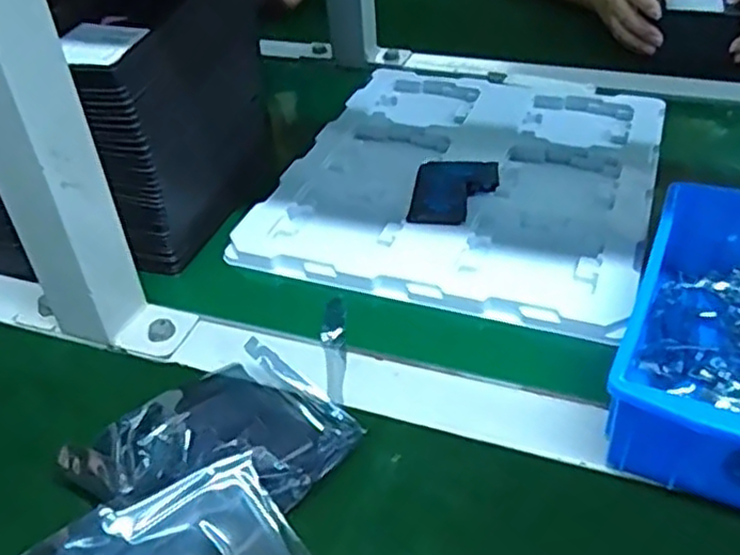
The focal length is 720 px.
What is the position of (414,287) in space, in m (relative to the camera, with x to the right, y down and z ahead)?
(0.029, 0.007, 0.471)

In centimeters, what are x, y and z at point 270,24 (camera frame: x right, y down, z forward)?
(-12.4, -31.6, 89.7)

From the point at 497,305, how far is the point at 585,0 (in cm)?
55.8

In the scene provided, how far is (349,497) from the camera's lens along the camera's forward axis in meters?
0.354

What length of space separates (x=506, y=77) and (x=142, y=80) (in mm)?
425

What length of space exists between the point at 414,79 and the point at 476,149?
0.156 m

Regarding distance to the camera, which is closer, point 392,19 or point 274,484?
point 274,484

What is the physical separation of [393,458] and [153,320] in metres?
0.186

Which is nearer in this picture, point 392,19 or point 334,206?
point 334,206

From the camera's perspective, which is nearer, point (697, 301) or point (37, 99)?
point (37, 99)

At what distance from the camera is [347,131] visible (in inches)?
25.53

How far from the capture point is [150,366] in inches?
17.04

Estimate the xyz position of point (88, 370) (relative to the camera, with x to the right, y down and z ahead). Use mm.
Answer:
(-170, 56, 434)

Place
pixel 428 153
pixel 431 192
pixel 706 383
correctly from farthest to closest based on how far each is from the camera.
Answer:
1. pixel 428 153
2. pixel 431 192
3. pixel 706 383

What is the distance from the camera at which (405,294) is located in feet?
1.560

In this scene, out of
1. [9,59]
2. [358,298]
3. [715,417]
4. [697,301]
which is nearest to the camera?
[715,417]

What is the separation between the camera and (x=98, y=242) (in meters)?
0.420

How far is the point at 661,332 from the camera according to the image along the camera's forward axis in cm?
41.7

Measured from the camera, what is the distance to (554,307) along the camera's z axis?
0.447m

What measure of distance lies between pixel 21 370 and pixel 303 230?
0.697 ft

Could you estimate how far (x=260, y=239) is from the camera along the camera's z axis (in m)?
0.524

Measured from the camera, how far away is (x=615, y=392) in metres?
0.323

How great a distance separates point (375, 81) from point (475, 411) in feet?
1.387
